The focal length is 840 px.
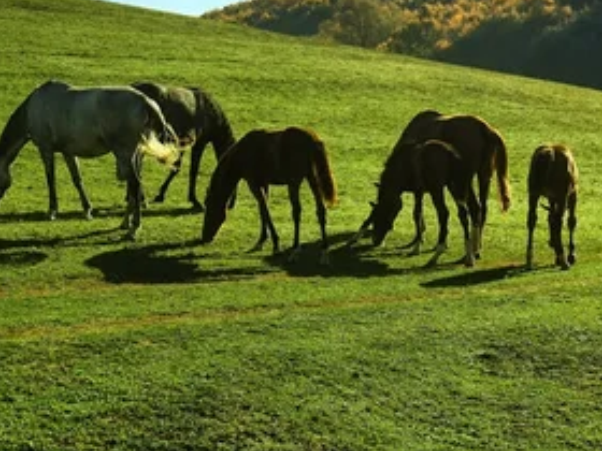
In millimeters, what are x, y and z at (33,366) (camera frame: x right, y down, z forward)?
(-2780, 1459, 8641)

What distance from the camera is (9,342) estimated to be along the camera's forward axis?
9.21m

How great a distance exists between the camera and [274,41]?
46.3 meters

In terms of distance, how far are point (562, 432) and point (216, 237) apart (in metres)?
8.94

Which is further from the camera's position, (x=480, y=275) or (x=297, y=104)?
(x=297, y=104)

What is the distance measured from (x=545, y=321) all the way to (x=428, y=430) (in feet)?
12.7

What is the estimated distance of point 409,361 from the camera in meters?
9.51

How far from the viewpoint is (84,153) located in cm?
1624

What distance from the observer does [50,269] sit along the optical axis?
12.7 metres

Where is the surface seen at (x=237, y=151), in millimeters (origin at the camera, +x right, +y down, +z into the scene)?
(-1117, -1302, 14626)

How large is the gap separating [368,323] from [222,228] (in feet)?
20.3

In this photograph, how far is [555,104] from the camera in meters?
37.6

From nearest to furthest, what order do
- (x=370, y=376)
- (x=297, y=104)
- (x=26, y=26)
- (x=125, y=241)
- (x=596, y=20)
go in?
(x=370, y=376) → (x=125, y=241) → (x=297, y=104) → (x=26, y=26) → (x=596, y=20)

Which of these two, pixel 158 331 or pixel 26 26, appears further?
pixel 26 26

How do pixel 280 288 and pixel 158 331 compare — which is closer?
pixel 158 331

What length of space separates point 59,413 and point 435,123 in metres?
10.3

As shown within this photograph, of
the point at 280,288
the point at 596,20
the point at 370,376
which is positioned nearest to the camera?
the point at 370,376

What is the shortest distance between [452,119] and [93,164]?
10020 mm

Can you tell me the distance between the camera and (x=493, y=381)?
912 cm

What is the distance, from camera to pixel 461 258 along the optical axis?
50.8 feet

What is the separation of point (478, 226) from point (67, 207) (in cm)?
835

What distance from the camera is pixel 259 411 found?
7.97 metres

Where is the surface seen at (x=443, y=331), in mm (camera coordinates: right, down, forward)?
(1766, 1316, 10550)
